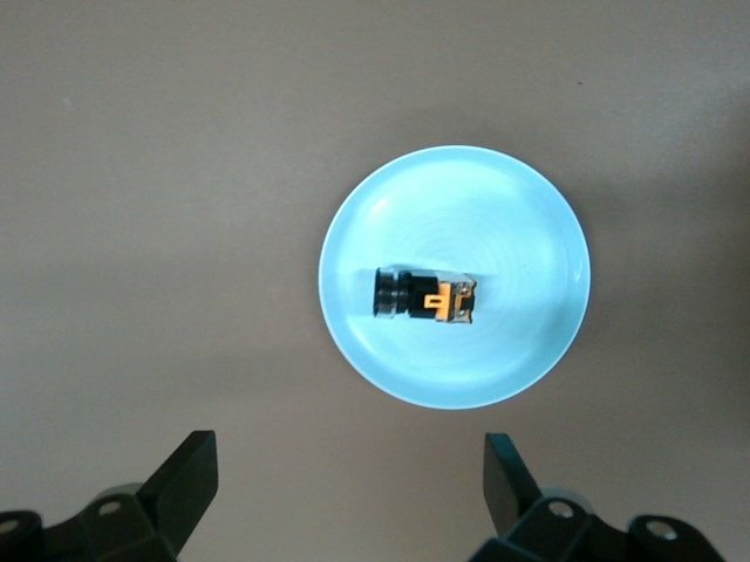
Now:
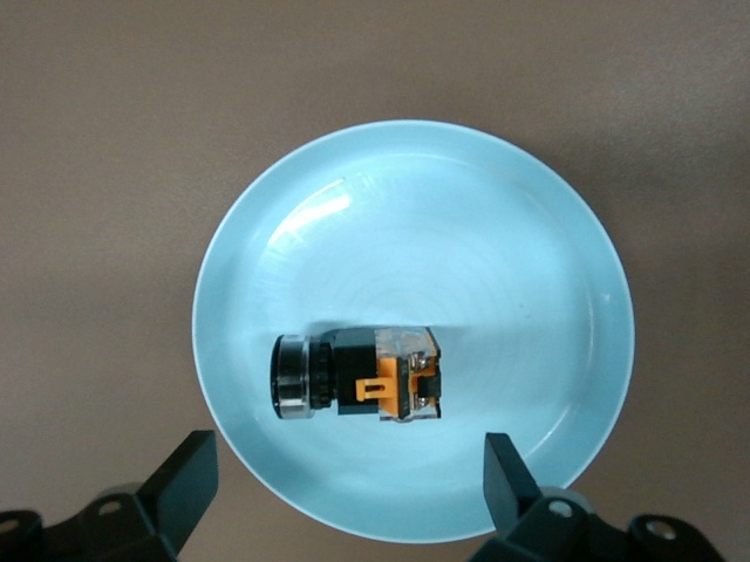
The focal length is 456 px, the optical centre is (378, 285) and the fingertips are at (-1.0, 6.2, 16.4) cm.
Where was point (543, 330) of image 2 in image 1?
[536, 282]
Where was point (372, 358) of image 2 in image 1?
[435, 283]
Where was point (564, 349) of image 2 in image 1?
[547, 295]
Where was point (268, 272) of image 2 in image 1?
[368, 229]
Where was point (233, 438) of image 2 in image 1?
[336, 333]
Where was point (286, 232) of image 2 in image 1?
[383, 205]
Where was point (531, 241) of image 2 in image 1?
[535, 227]
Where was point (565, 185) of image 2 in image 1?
[559, 195]
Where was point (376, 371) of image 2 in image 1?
[438, 291]
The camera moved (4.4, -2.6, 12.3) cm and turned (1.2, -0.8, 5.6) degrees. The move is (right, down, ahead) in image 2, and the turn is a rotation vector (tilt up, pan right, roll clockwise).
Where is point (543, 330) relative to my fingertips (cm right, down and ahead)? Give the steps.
Same point in image 1: (536, 282)
Lens distortion: small
Corrected for the turn = (536, 282) rotated by (-1.2, 0.8, -5.6) degrees = (543, 276)
Parallax in y = 276 − 330 = -54 px
Pixels from centre = 276 − 285 = -9 px
Depth = (focal length × move down − pixels from centre × move ahead) ÷ parallax = (456 × (-2.6) − (-9) × 12.3) ÷ (-54) = (-1185.6 − (-110.7)) ÷ (-54) = -1074.9 ÷ (-54) = 19.9 cm
Right of the camera = (x − centre x) × depth ÷ focal length = (543 − 378) × 19.9 ÷ 456 = 7.2 cm
Down from the camera = (y − centre y) × depth ÷ focal length = (330 − 285) × 19.9 ÷ 456 = 2.0 cm
From the fingertips = (right, down, depth) − fingertips = (7.2, 2.0, 19.9) − (-1.0, 6.2, 16.4) = (8.2, -4.2, 3.5) cm
Between the fingers? no
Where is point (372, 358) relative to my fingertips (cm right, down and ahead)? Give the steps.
Same point in image 1: (435, 283)
Lens distortion: small
Corrected for the turn = (435, 283) rotated by (-1.2, 0.8, -5.6) degrees = (441, 287)
Parallax in y = 287 − 358 = -71 px
Pixels from centre = 287 − 285 = 2 px
Depth = (focal length × move down − pixels from centre × move ahead) ÷ parallax = (456 × (-2.6) − 2 × 12.3) ÷ (-71) = (-1185.6 − 24.6) ÷ (-71) = -1210.2 ÷ (-71) = 17.0 cm
Right of the camera = (x − centre x) × depth ÷ focal length = (372 − 378) × 17.0 ÷ 456 = -0.2 cm
Down from the camera = (y − centre y) × depth ÷ focal length = (358 − 285) × 17.0 ÷ 456 = 2.7 cm
From the fingertips = (right, down, depth) − fingertips = (-0.2, 2.7, 17.0) − (-1.0, 6.2, 16.4) = (0.8, -3.5, 0.6) cm
Between the fingers? no
